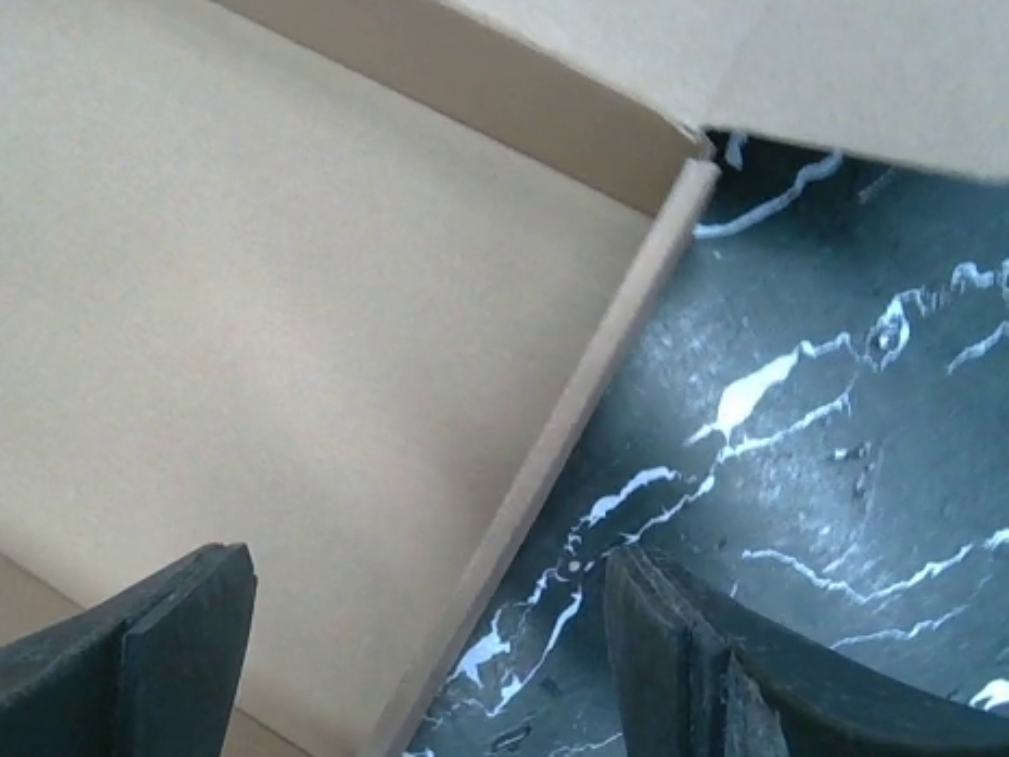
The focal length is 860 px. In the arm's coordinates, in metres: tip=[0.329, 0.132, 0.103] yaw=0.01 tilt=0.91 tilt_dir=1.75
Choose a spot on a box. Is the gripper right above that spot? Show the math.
Box: at (165, 272)
Spot straight below the gripper: (496, 531)
Error right in the image: about -0.097 m
Error up in the image: about 0.074 m
Image right, in the arm's axes = (cos(yaw), sin(yaw)) = (cos(0.01), sin(0.01)) = (1.000, 0.010)
Image up, in the arm's axes = (-sin(yaw), cos(yaw)) = (-0.010, 1.000)
Move = error right * image right + error up * image up = -0.097 * (1.000, 0.010) + 0.074 * (-0.010, 1.000) = (-0.098, 0.073) m
New position = tip + move = (0.329, 0.132) + (-0.098, 0.073) = (0.231, 0.205) m
Distance to move = sqrt((-0.098)^2 + 0.073^2) = 0.122 m
Lined up (within 0.02 m)? 0.122 >= 0.02, so no
